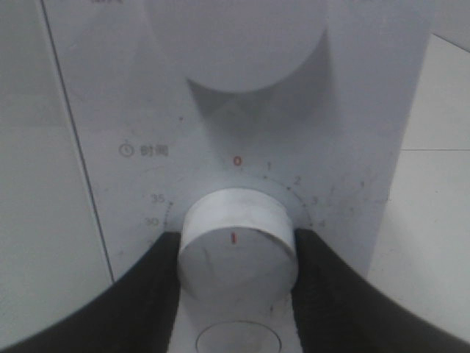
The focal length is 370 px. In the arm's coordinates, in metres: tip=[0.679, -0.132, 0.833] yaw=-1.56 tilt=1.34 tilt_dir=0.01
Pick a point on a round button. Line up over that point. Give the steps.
Round button: at (239, 342)
Spot straight below the gripper: (235, 259)
Gap right in the picture ≈ 0.003 m
Gap up in the picture ≈ 0.003 m
Picture right, in the arm's axes = (cos(yaw), sin(yaw)) = (cos(-1.56), sin(-1.56)) = (0.011, -1.000)
Picture up, in the arm's axes = (-sin(yaw), cos(yaw)) = (1.000, 0.011)
Move = gap right × picture right + gap up × picture up = 0.003 × (0.011, -1.000) + 0.003 × (1.000, 0.011) = (0.003, -0.003) m
Target = tip + move = (0.679, -0.132) + (0.003, -0.003) = (0.682, -0.135) m
Length of the move = √(0.003² + (-0.003)²) = 0.004 m
Lined up before the move (within 0.02 m)? 0.004 < 0.02, so yes
